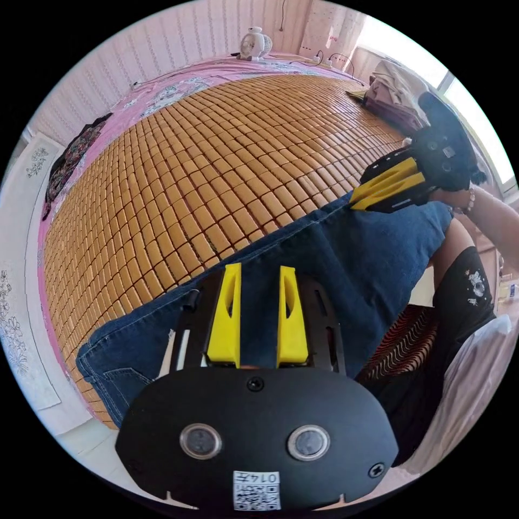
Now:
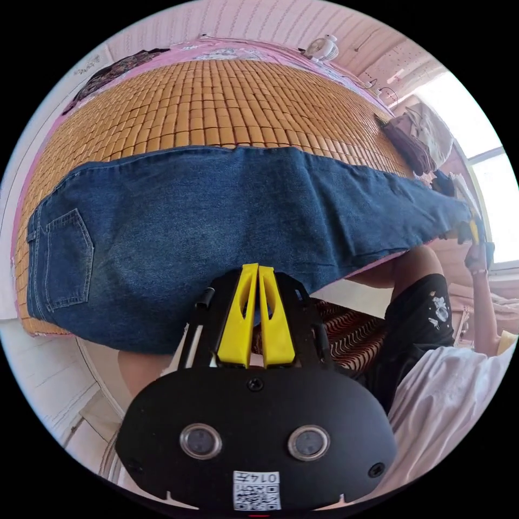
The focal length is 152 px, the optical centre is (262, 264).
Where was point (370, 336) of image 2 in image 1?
[424, 330]
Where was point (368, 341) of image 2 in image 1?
[423, 336]
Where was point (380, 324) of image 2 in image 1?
[430, 314]
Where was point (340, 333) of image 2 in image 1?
[399, 334]
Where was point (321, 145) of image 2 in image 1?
[337, 175]
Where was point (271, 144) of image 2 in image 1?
[296, 208]
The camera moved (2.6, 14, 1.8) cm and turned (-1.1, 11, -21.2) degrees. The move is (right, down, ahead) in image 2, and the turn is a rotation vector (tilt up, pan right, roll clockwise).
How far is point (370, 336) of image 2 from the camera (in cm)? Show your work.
Match in image 1: (424, 330)
Lens distortion: too large to triangulate
Depth by eye ≈ 31.7 cm
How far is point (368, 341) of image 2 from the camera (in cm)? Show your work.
Match in image 1: (423, 336)
Lens distortion: too large to triangulate
Depth by eye ≈ 30.3 cm
